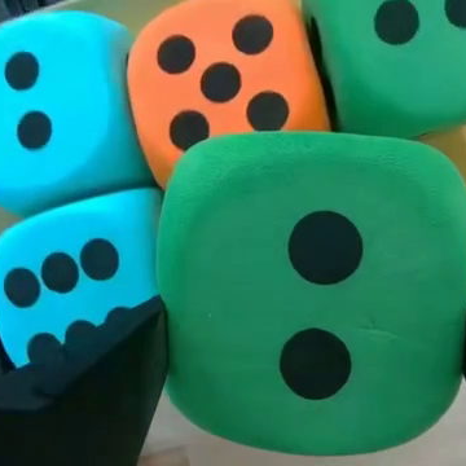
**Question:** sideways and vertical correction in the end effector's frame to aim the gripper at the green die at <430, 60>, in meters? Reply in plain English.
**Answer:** The in-plane displacement from the gripper axis to the green die at <430, 60> amounts to 0.045 meters right and 0.064 meters up.

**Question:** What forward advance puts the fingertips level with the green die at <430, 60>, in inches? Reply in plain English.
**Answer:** In the pointing direction, the distance still to close between the jaws and the green die at <430, 60> is 2.6 inches.

